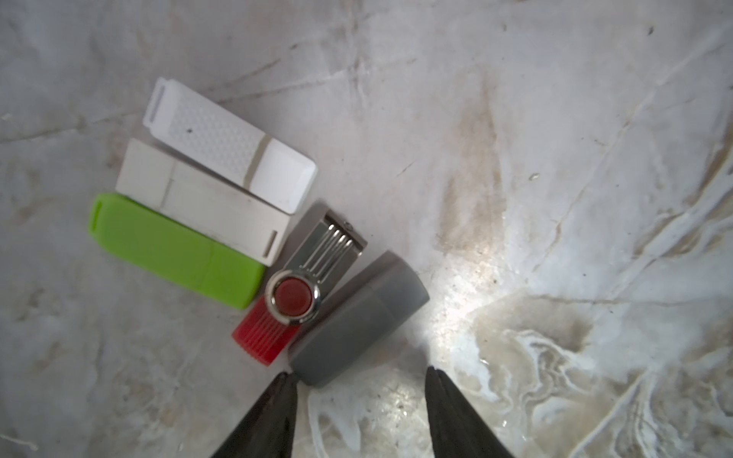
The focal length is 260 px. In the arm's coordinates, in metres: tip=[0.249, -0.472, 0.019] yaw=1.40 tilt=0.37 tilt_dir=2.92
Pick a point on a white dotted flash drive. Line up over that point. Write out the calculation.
White dotted flash drive: at (186, 121)
Where the gripper would land: (363, 380)
Offset right in the picture: about -0.051 m
Offset up in the picture: about 0.083 m
Picture right, in the arm's axes = (cos(yaw), sin(yaw)) = (cos(1.40), sin(1.40)) = (0.170, 0.985)
Picture up, in the arm's axes = (-sin(yaw), cos(yaw)) = (-0.985, 0.170)
Move = offset right * picture right + offset up * picture up = -0.051 * (0.170, 0.985) + 0.083 * (-0.985, 0.170) = (-0.090, -0.036) m
Goal = tip + move = (0.249, -0.472) + (-0.090, -0.036) = (0.159, -0.508) m
Distance to move = sqrt((-0.090)^2 + (-0.036)^2) = 0.097 m
Already lined up (within 0.02 m)? 0.097 >= 0.02, so no
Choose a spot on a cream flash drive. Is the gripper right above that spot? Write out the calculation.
Cream flash drive: at (156, 180)
Where the gripper would land: (363, 380)
Offset right in the picture: about -0.060 m
Offset up in the picture: about 0.068 m
Picture right, in the arm's axes = (cos(yaw), sin(yaw)) = (cos(1.40), sin(1.40)) = (0.170, 0.985)
Picture up, in the arm's axes = (-sin(yaw), cos(yaw)) = (-0.985, 0.170)
Move = offset right * picture right + offset up * picture up = -0.060 * (0.170, 0.985) + 0.068 * (-0.985, 0.170) = (-0.077, -0.048) m
Goal = tip + move = (0.249, -0.472) + (-0.077, -0.048) = (0.172, -0.520) m
Distance to move = sqrt((-0.077)^2 + (-0.048)^2) = 0.091 m
Lined up (within 0.02 m)? 0.091 >= 0.02, so no
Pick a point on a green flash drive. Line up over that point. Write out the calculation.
Green flash drive: at (143, 237)
Where the gripper would land: (363, 380)
Offset right in the picture: about -0.067 m
Offset up in the picture: about 0.051 m
Picture right, in the arm's axes = (cos(yaw), sin(yaw)) = (cos(1.40), sin(1.40)) = (0.170, 0.985)
Picture up, in the arm's axes = (-sin(yaw), cos(yaw)) = (-0.985, 0.170)
Move = offset right * picture right + offset up * picture up = -0.067 * (0.170, 0.985) + 0.051 * (-0.985, 0.170) = (-0.062, -0.057) m
Goal = tip + move = (0.249, -0.472) + (-0.062, -0.057) = (0.187, -0.529) m
Distance to move = sqrt((-0.062)^2 + (-0.057)^2) = 0.084 m
Already lined up (within 0.02 m)? 0.084 >= 0.02, so no
